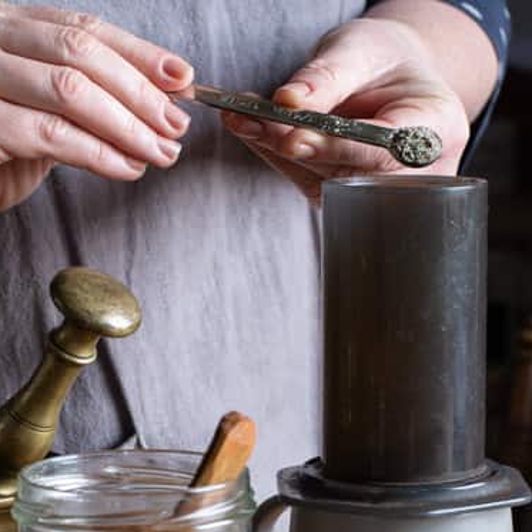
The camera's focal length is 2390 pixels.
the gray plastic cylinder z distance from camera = 895 mm
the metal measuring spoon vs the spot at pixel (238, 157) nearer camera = The metal measuring spoon
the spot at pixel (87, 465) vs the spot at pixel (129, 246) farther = The spot at pixel (129, 246)
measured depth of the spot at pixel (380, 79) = 1030 mm
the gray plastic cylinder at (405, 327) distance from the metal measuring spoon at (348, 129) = 95 mm
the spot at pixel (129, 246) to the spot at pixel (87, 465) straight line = 212 mm
